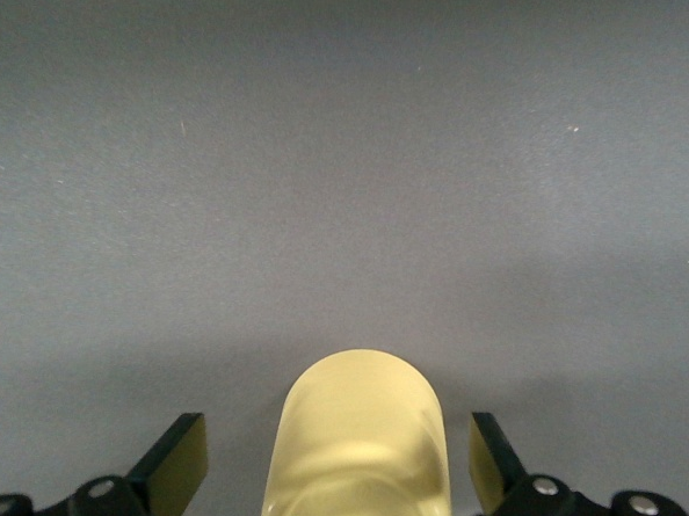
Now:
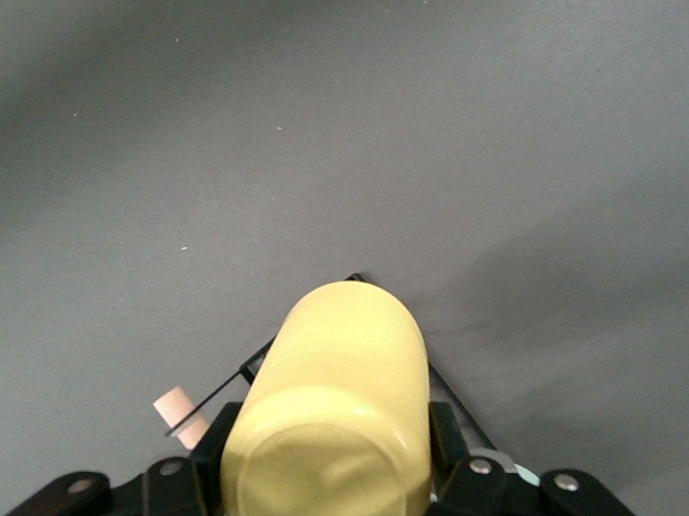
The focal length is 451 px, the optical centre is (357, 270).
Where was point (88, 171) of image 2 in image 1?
out of view
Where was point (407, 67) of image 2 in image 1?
[7, 265]
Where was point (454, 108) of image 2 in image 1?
[55, 352]
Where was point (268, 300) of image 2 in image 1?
out of view
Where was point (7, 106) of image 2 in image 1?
out of view
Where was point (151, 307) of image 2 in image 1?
out of view
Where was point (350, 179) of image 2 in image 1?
out of view
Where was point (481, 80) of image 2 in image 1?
[107, 330]
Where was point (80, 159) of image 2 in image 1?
out of view
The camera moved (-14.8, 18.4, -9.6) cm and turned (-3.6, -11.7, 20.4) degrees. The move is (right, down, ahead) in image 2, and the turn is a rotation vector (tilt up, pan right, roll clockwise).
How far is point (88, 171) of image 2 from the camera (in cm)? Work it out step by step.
Match in image 1: out of view, so can't triangulate
Depth ≈ 38.9 cm
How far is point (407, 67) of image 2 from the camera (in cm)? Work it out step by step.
Match in image 1: (7, 265)
Lens distortion: small
With the camera's turn undone = (7, 265) rotated by (3.6, 11.7, -20.4) degrees = (148, 332)
Parallax in y = 332 - 67 = 265 px
Pixels from centre = 332 - 270 = 62 px
Depth = (focal length · move down - pixels from centre · move ahead) / parallax = (451 · 18.4 - 62 · (-9.6)) / 265 = (8298.4 - (-595.2)) / 265 = 8893.6 / 265 = 33.6 cm
